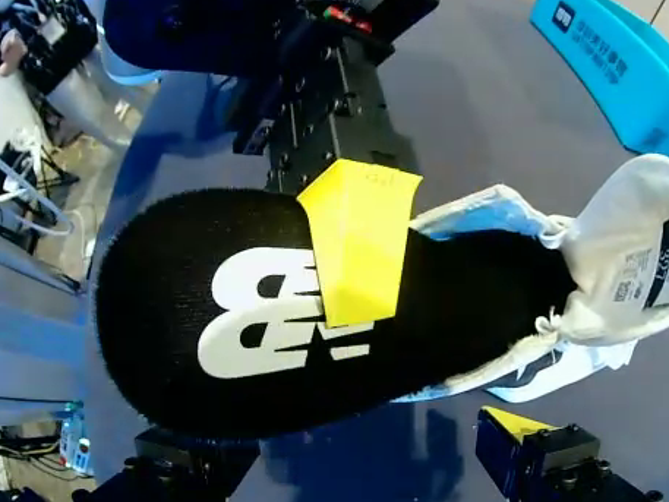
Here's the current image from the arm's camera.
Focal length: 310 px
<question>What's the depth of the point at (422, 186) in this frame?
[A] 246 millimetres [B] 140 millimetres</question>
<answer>A</answer>
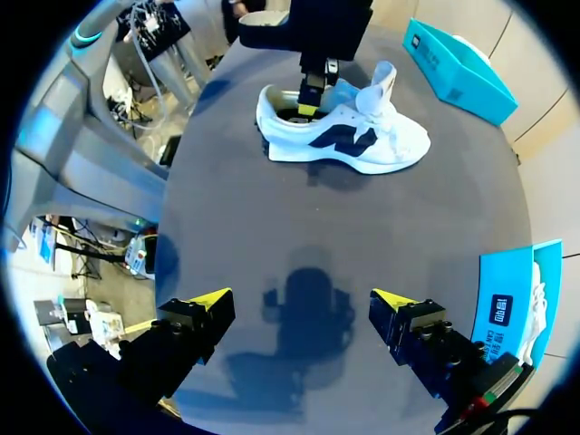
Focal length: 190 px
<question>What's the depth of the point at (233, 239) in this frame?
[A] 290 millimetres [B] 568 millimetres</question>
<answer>A</answer>
